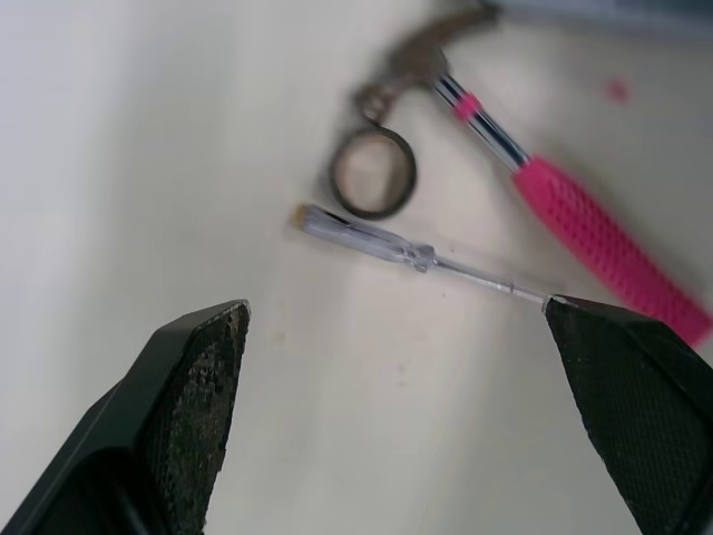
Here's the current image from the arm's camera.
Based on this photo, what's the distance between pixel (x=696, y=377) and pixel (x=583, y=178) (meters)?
Just about 0.136 m.
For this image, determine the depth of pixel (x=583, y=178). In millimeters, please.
Roughly 181 mm from the viewpoint.
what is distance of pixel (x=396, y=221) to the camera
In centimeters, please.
The camera is 19.8 cm from pixel (x=396, y=221).
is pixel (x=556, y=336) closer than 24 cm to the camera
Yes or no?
Yes.
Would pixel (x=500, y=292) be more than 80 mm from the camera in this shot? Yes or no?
Yes.
